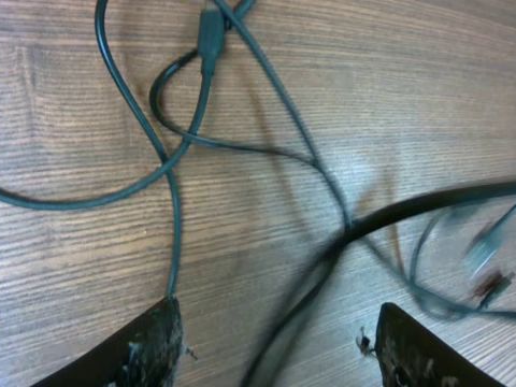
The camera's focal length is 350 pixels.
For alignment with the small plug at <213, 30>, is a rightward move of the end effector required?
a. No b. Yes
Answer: a. No
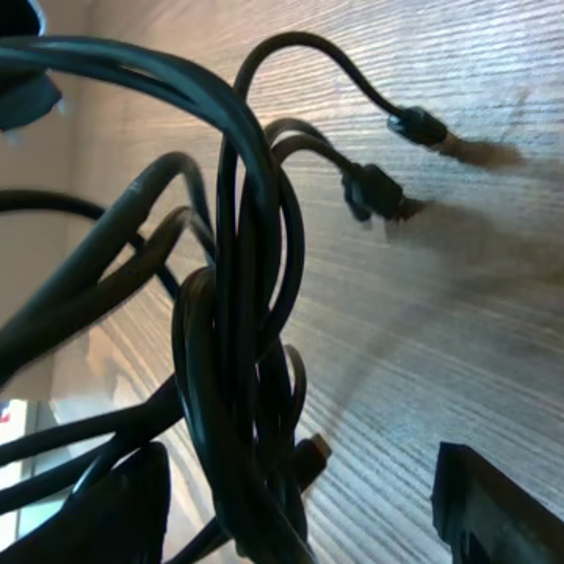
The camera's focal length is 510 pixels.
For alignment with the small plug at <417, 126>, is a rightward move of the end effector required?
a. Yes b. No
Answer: a. Yes
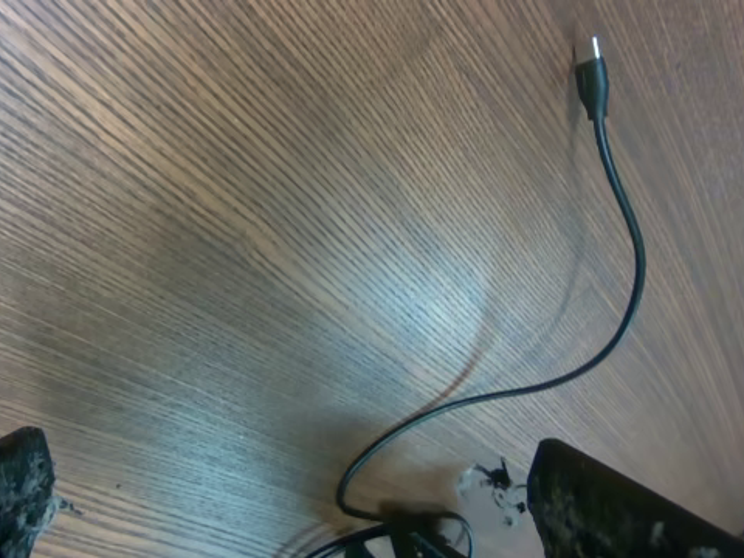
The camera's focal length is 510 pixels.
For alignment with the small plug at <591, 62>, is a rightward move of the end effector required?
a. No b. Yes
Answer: b. Yes
